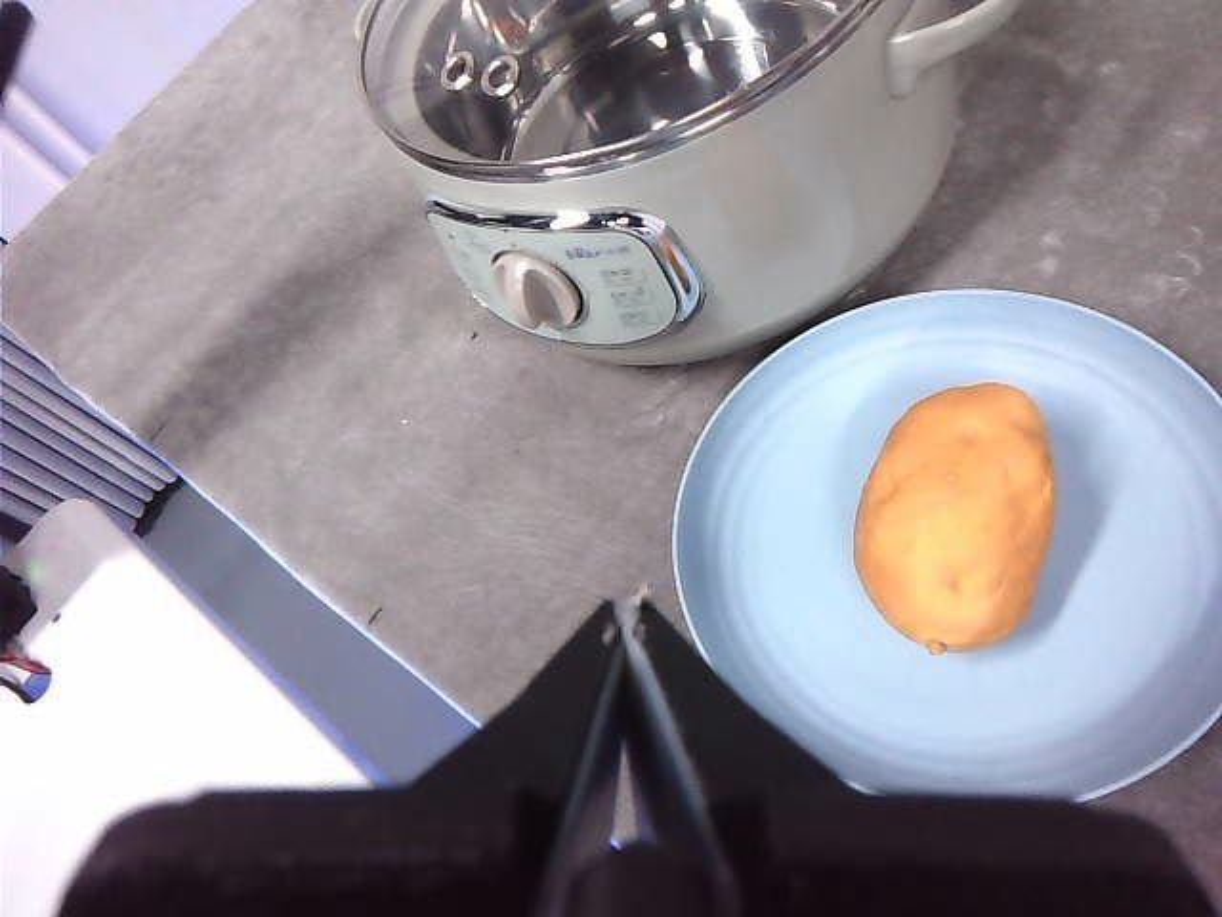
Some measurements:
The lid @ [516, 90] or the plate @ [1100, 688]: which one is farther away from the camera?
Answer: lid
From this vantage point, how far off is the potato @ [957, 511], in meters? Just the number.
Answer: 0.270
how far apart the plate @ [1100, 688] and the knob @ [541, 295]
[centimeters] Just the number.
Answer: 24.2
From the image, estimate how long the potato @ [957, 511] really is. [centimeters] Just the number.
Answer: 9.1
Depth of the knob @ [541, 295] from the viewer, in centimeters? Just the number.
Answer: 33.9
